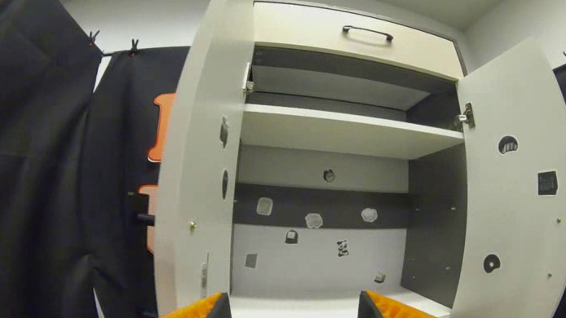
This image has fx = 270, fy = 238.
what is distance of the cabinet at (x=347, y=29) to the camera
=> Around 20 cm.
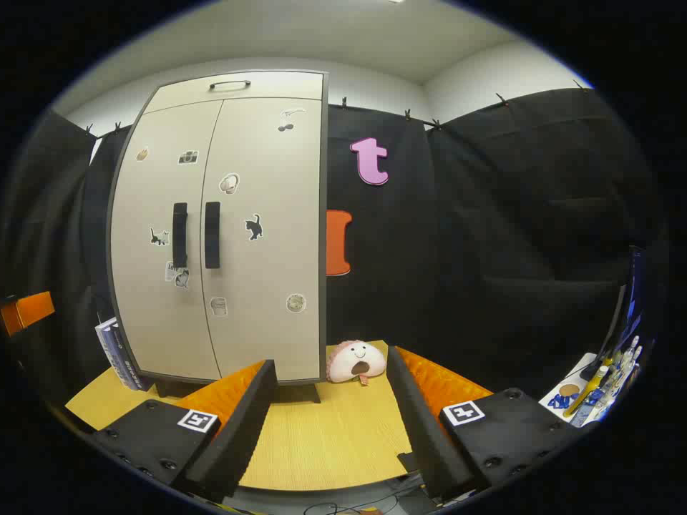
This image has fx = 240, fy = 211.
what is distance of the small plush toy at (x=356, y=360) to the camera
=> Around 69 cm.
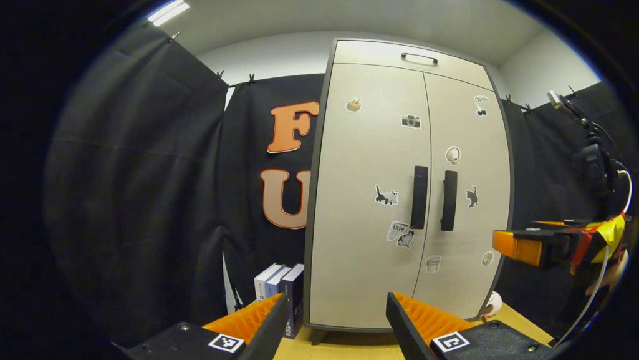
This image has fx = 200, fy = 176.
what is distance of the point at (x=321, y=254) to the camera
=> Around 42 cm.
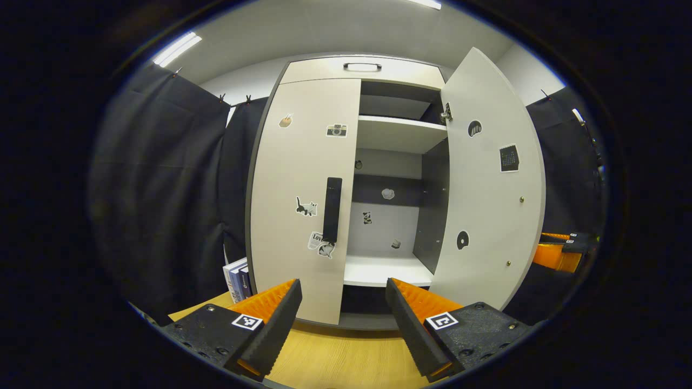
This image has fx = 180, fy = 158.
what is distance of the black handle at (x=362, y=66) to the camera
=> Around 38 cm.
